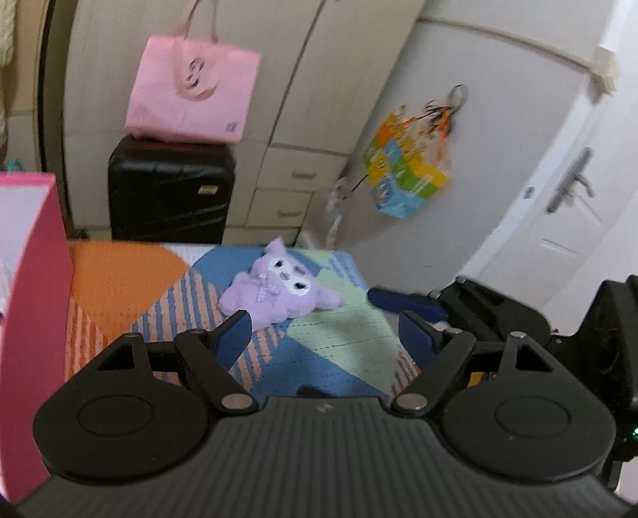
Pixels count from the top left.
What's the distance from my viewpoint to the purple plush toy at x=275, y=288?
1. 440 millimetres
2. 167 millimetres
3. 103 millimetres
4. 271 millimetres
4
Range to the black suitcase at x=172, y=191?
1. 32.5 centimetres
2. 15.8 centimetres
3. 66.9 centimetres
3
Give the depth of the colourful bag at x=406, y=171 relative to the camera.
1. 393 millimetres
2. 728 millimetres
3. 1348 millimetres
2
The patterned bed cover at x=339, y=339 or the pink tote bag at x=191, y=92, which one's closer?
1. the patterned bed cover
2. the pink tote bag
1
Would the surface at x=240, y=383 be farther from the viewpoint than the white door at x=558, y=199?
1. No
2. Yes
1
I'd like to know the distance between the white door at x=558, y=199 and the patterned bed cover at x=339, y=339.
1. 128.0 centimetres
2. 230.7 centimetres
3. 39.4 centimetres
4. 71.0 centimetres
4
